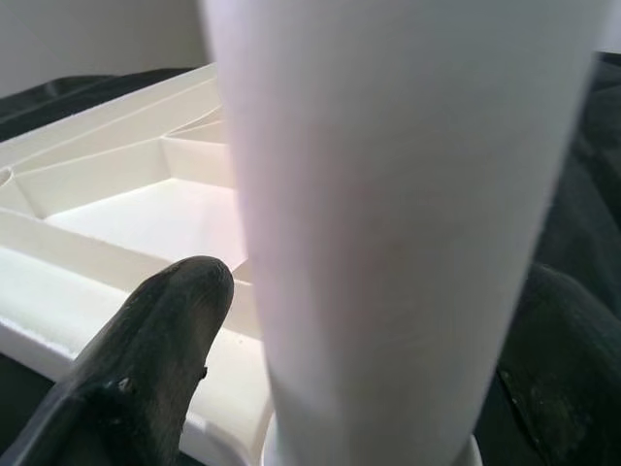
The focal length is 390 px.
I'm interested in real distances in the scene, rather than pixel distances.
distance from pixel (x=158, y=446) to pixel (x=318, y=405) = 2.6 cm
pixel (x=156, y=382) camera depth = 6.2 cm
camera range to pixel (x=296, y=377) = 6.5 cm
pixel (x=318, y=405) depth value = 6.4 cm
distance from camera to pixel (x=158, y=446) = 6.1 cm
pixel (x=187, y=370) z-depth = 6.9 cm
